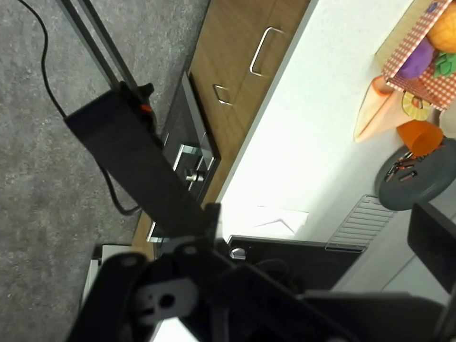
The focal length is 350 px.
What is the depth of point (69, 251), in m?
1.979
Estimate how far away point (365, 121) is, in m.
0.759
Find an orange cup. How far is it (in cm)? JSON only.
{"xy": [420, 138], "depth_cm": 75.2}
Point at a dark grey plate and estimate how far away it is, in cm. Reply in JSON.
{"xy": [446, 173], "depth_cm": 88.0}
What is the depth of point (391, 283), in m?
1.036
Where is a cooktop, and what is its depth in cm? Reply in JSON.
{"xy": [292, 258], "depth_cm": 101.4}
